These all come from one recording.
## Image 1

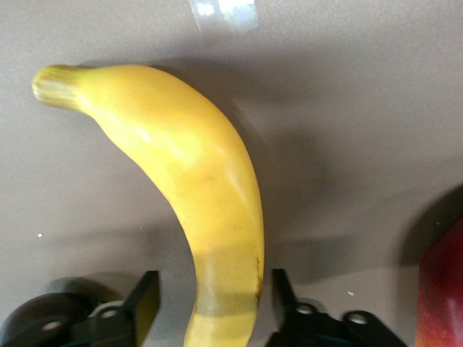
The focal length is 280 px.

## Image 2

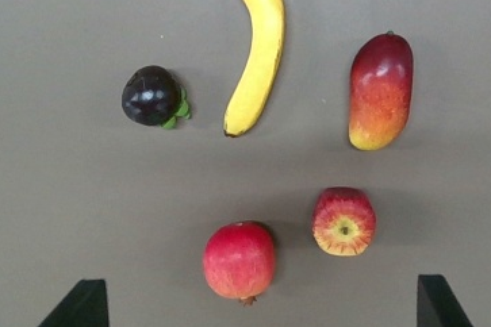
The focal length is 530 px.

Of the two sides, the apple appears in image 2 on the right.
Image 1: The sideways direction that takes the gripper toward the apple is right.
